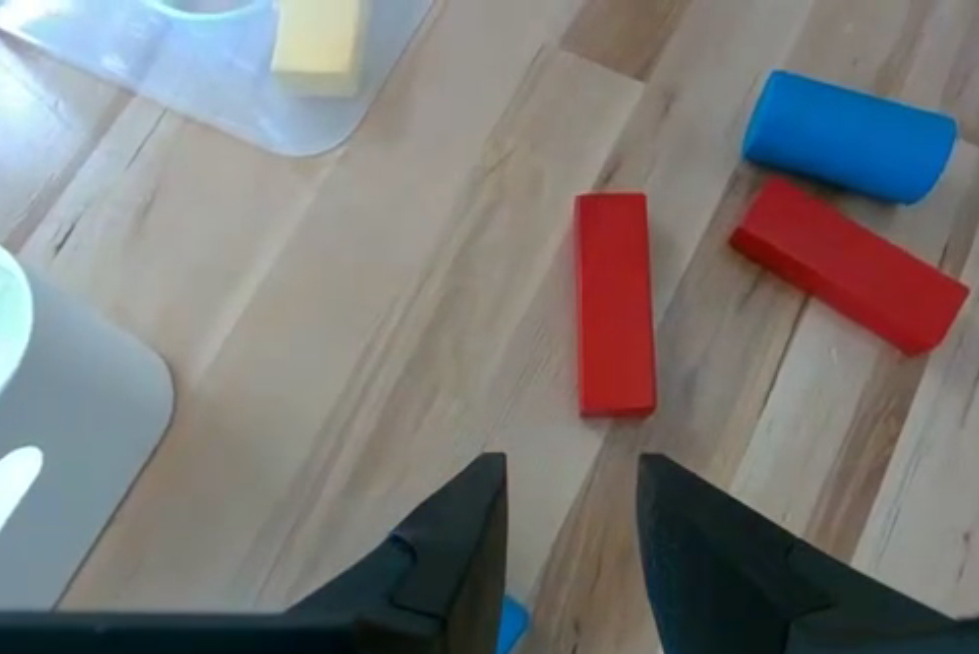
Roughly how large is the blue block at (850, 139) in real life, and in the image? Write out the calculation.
Actual size ~ 6.4 cm
Opposite edges: (754, 113), (944, 165)
Size in the image = sqrt((944 - 754)**2 + (165 - 113)**2) = 197 px
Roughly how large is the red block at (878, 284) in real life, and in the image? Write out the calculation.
Actual size ~ 7.5 cm
Opposite edges: (752, 207), (948, 327)
Size in the image = sqrt((948 - 752)**2 + (327 - 207)**2) = 230 px
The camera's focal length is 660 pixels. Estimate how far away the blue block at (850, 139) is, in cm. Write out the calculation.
Distance = focal length * actual size / size in the image = 660 * 6.4 / 197 = 21.4 cm
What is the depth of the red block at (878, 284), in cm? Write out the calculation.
Distance = focal length * actual size / size in the image = 660 * 7.5 / 230 = 21.5 cm
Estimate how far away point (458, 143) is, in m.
0.25
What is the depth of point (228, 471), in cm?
22.4
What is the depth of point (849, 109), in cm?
22.1
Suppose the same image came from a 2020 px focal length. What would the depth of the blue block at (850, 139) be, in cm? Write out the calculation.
Distance = focal length * actual size / size in the image = 2020 * 6.4 / 197 = 65.6 cm
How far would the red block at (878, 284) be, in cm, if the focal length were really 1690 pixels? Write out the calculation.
Distance = focal length * actual size / size in the image = 1690 * 7.5 / 230 = 55.1 cm
